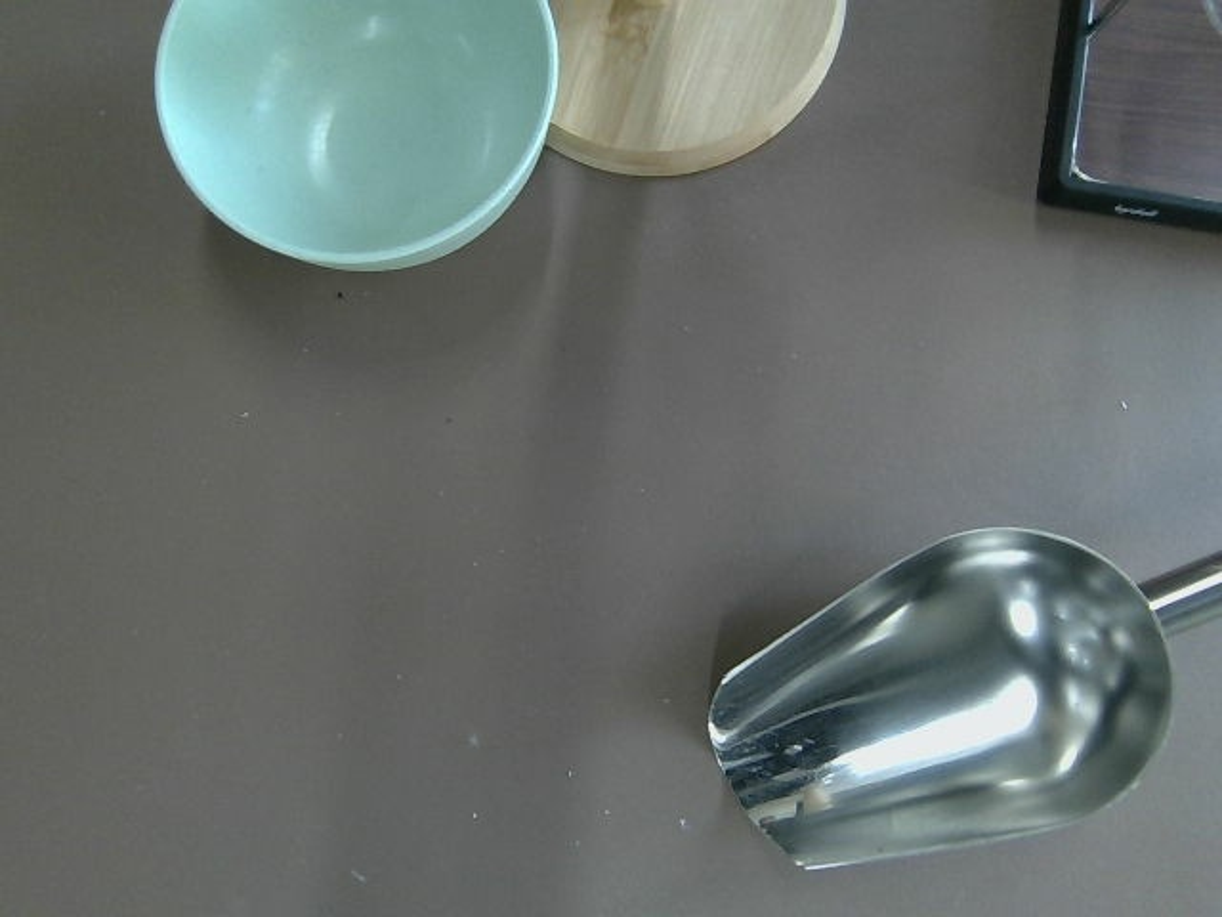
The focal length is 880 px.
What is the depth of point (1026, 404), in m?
0.333
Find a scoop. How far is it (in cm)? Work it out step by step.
Pixel: (946, 698)
Opposite edges: (708, 732), (1168, 655)
Apparent size = √((1168 - 708)² + (732 - 655)²) = 466 px
Real size ≈ 15.0 cm
Depth = focal length · real size / apparent size = 880 · 15.0 / 466 = 28.3 cm
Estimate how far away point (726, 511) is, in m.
0.331
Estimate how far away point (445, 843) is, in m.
0.320
